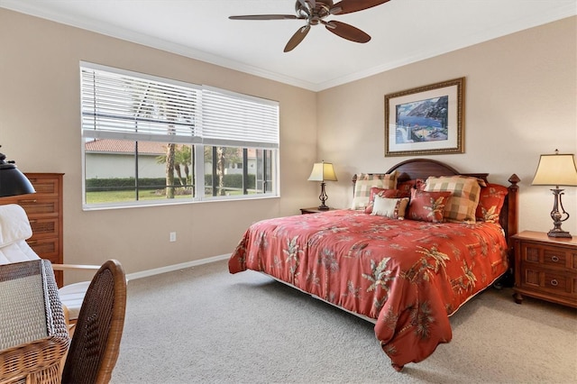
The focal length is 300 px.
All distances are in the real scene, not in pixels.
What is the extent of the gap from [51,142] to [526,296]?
4821mm

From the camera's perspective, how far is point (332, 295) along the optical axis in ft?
7.75

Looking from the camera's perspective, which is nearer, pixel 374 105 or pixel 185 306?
pixel 185 306

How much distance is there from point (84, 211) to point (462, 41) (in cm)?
473

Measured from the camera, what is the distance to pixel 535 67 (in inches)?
123

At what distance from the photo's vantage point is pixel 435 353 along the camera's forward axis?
2006 mm

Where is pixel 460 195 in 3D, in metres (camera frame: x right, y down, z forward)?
(1.86, 0.03, 3.24)

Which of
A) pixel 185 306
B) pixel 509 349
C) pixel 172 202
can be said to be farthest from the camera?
pixel 172 202

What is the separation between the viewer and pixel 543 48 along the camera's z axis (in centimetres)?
306

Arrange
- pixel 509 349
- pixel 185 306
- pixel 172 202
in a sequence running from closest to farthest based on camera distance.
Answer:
pixel 509 349 → pixel 185 306 → pixel 172 202

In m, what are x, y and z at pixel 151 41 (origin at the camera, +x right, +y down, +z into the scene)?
(-1.64, -1.79, 3.57)

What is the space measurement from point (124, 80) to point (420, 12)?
10.8 ft

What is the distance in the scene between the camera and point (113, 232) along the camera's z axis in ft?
11.1

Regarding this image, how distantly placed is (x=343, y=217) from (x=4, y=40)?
3.73 meters

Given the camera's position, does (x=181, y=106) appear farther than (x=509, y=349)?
Yes

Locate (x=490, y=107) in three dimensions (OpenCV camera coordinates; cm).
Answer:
(232, -97, 343)

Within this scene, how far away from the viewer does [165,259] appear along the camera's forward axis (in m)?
3.78

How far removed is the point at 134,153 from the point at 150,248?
1.17 m

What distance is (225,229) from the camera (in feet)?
14.3

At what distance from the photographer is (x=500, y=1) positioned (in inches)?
110

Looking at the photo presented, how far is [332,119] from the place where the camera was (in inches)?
205

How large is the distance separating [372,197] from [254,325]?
7.40 feet

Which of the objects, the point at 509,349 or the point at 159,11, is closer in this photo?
the point at 509,349
